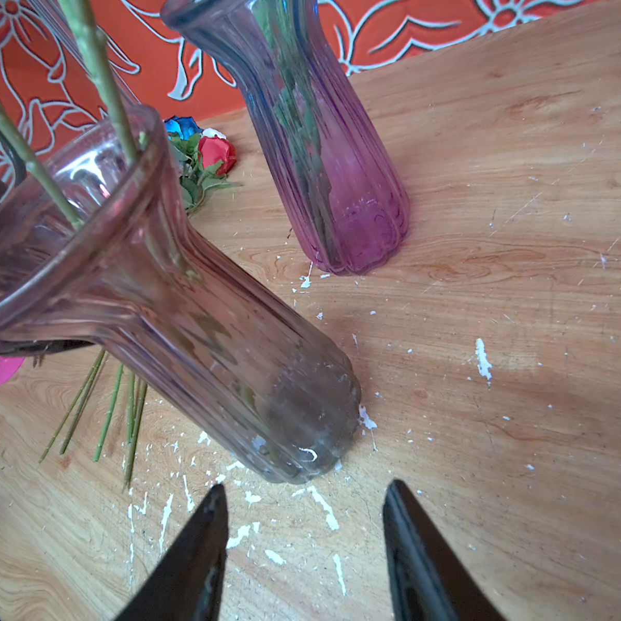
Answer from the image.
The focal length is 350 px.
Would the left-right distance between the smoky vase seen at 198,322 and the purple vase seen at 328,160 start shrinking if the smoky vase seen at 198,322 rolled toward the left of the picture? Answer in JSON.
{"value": "no"}
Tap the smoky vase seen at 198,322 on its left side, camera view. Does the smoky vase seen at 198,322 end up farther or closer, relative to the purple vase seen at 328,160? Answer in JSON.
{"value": "closer"}
